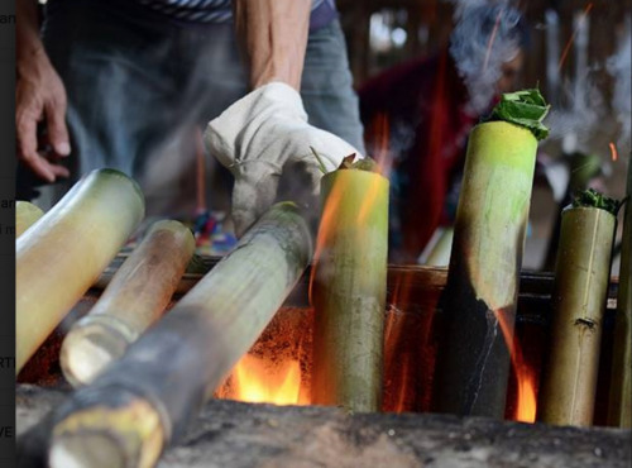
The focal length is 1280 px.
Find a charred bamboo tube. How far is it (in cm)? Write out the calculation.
Location: (487, 262)
Endpoints: (464, 414), (517, 92)
Size in the image = √((517 - 464)² + (414 - 92)²) = 326 px
Actual size ≈ 33.1 cm
Depth = focal length · actual size / size in the image = 1280 · 33.1 / 326 = 130.0 cm
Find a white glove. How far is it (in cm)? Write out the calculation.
Location: (272, 152)
Endpoints: (254, 91), (312, 214)
Size in the image = √((312 - 254)² + (214 - 91)²) = 136 px
Actual size ≈ 16.5 cm
Depth = focal length · actual size / size in the image = 1280 · 16.5 / 136 = 155.3 cm
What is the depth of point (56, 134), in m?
2.148
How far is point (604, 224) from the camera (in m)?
1.322
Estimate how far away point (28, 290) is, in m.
1.219
